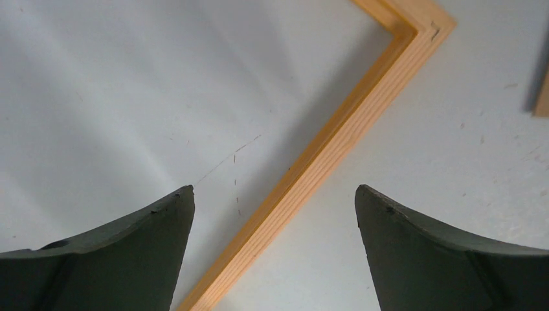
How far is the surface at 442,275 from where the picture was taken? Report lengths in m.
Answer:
approx. 0.071 metres
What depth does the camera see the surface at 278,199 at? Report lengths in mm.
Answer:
approx. 211 millimetres
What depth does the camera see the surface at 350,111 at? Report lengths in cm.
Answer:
approx. 18.5 centimetres
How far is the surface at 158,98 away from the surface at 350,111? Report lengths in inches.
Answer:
approx. 5.5 inches
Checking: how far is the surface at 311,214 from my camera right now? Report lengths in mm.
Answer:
approx. 222 millimetres
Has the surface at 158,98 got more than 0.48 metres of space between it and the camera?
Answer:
no
